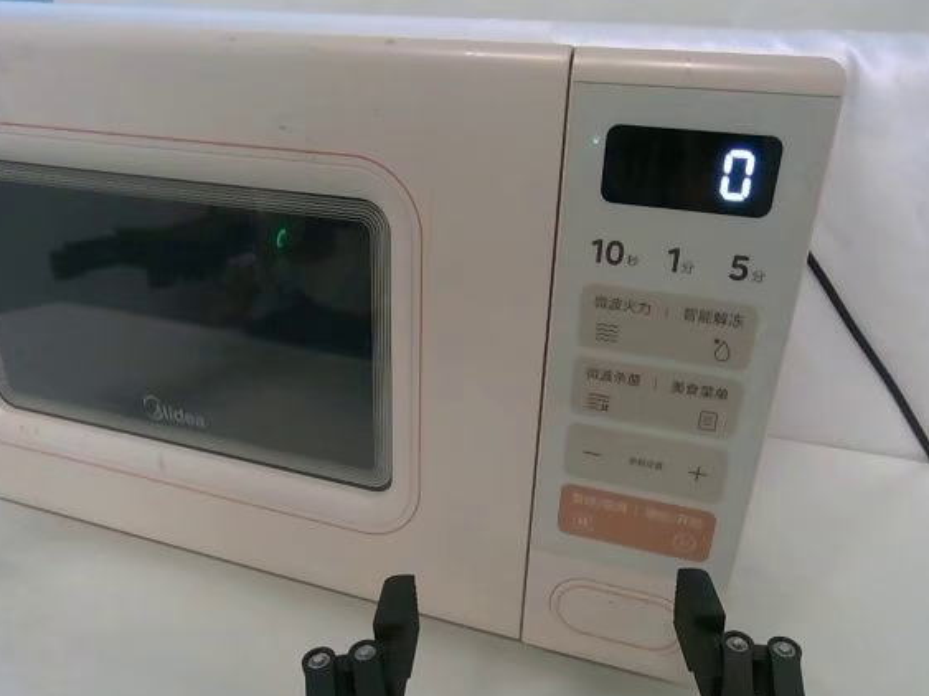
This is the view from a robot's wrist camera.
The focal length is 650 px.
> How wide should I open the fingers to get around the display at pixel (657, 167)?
24 millimeters
